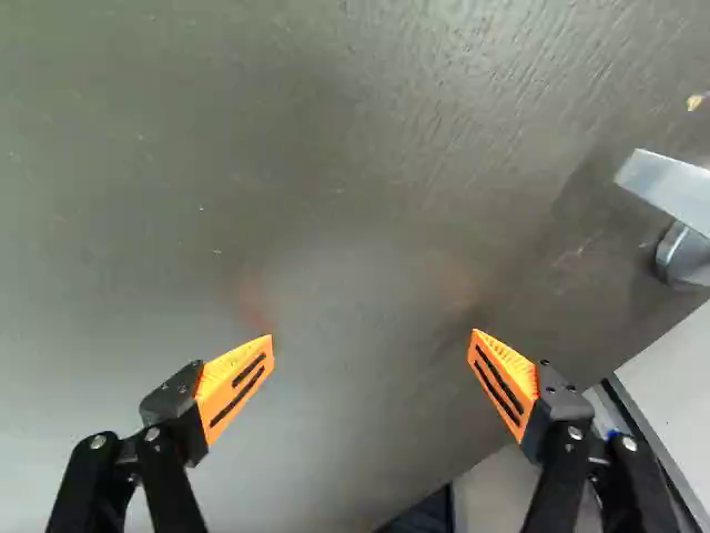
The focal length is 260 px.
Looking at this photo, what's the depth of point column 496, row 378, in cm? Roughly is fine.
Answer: around 15cm
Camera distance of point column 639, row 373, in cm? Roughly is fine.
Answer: around 49cm
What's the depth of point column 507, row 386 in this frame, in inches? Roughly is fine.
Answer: around 5in
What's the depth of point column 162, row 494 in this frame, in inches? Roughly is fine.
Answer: around 3in
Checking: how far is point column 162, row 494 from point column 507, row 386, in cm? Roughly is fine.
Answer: around 15cm
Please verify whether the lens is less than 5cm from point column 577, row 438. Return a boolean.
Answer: false
